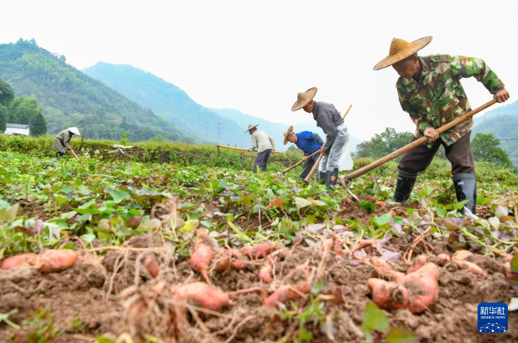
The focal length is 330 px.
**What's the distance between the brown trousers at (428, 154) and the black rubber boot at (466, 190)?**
0.45 metres

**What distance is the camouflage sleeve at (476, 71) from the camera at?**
2.30 metres

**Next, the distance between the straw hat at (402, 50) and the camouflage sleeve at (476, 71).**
0.51 metres

